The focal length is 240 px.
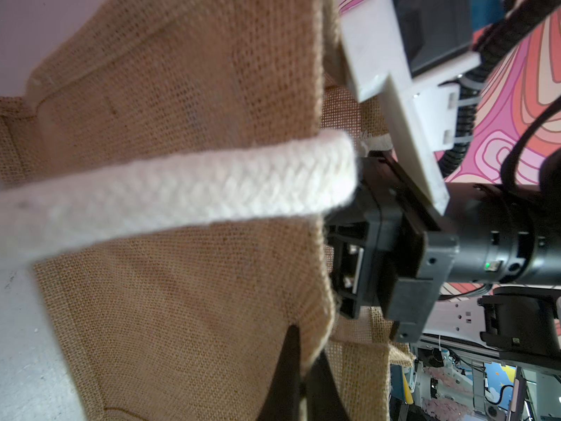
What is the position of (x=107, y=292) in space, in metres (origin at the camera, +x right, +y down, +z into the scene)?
(-0.128, 0.057, 0.187)

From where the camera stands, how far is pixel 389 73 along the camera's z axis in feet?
0.29

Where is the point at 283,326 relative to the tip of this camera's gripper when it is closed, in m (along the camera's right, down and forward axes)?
(-0.006, -0.004, 0.004)

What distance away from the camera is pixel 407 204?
0.357 ft

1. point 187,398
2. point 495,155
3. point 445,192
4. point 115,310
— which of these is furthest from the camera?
point 495,155

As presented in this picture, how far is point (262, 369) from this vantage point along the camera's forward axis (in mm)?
119

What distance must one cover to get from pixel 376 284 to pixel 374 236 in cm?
3.0

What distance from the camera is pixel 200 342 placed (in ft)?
0.48

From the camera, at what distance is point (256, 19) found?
66 mm

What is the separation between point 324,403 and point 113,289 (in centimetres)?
18.1

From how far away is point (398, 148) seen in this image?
0.12 m

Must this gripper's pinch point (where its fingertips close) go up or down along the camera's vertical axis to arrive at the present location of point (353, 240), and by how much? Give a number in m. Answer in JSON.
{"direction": "up", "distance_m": 0.036}

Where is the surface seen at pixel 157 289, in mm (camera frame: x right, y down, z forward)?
(-78, 47, 158)

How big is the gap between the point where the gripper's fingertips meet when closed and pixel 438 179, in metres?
0.09

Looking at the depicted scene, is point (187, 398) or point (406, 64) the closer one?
point (406, 64)

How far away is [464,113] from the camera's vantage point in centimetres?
10.9

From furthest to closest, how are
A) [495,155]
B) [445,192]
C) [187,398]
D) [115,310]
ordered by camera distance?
[495,155], [115,310], [187,398], [445,192]

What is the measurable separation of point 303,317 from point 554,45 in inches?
33.32

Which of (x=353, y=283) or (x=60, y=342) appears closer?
(x=353, y=283)

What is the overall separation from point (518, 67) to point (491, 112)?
0.10 m

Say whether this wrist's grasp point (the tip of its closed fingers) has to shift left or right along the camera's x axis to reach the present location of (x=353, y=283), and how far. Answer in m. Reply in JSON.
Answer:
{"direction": "right", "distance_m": 0.032}

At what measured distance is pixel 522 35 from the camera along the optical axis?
0.289ft

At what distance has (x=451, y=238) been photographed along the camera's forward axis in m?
0.09

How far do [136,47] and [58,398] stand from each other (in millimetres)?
253

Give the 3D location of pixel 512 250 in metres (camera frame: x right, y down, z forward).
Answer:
(0.124, 0.020, 0.116)

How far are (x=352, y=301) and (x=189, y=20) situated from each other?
0.450ft
